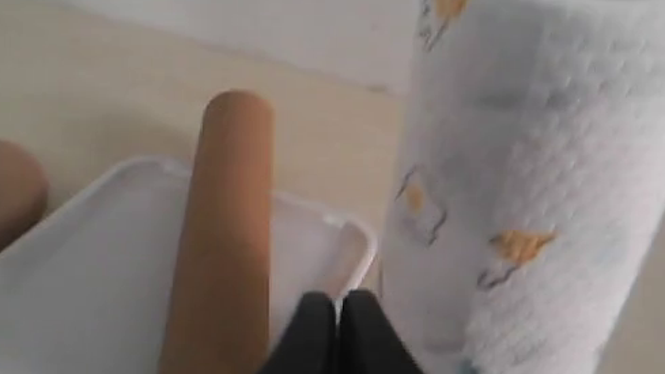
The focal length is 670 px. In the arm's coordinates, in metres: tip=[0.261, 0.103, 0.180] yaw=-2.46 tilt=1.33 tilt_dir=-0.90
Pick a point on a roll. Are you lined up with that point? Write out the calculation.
Roll: at (571, 56)
Spot straight below the gripper: below the picture
Error right in the picture ≈ 0.050 m
Error up in the picture ≈ 0.057 m
Picture right, in the arm's axes = (cos(yaw), sin(yaw)) = (cos(-2.46), sin(-2.46)) = (-0.777, -0.630)
Picture up, in the arm's axes = (-sin(yaw), cos(yaw)) = (0.630, -0.777)
Move = error right × picture right + error up × picture up = 0.050 × (-0.777, -0.630) + 0.057 × (0.630, -0.777) = (-0.003, -0.076) m
New position = tip + move = (0.261, 0.103) + (-0.003, -0.076) = (0.258, 0.027) m
Length of the move = √((-0.003)² + (-0.076)²) = 0.076 m
Lined up (within 0.02 m)? 0.076 ≥ 0.02, so no
